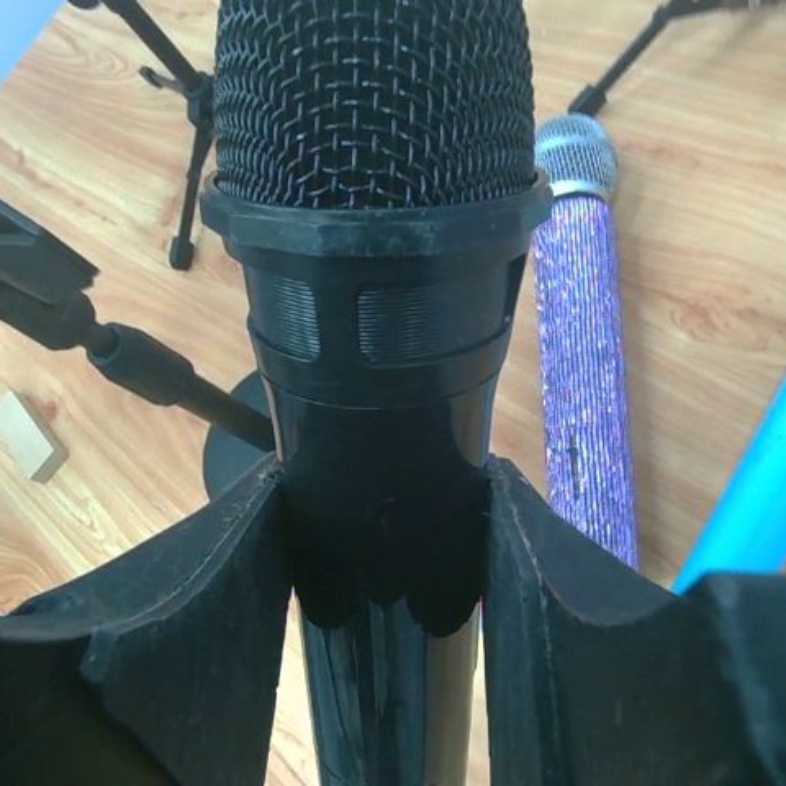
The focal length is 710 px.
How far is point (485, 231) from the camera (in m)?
0.092
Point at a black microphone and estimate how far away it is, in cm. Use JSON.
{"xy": [377, 195], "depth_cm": 8.9}
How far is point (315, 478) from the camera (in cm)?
11.4
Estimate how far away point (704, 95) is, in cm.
38.7
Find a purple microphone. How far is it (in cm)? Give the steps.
Position in the image: (575, 156)
Edges: (539, 344), (620, 340)
Span in the image = √((620 - 539)² + (344 - 340)²) = 81 px
True span ≈ 3.8 cm
Depth = focal length × true span / span in the image = 710 × 3.8 / 81 = 33.3 cm
